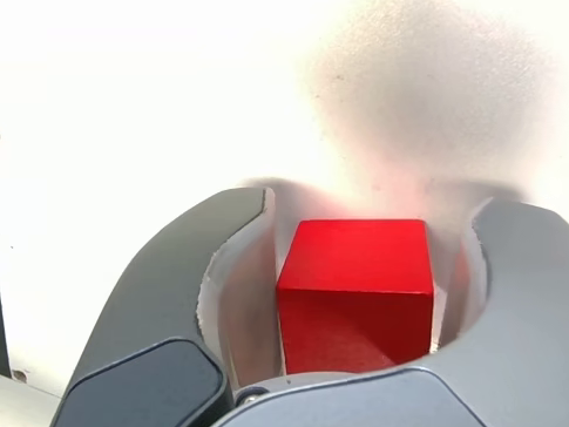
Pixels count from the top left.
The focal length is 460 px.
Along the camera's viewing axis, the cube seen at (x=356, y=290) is 116 mm out.
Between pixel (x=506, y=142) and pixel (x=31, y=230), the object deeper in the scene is pixel (x=31, y=230).
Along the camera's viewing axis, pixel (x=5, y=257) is 193 mm out.
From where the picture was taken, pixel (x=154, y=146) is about 155 mm away.
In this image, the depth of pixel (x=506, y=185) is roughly 138 mm.
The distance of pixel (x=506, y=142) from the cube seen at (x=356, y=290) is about 62 mm.
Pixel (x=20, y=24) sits 145 mm from the camera.
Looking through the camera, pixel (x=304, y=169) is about 148 mm away.
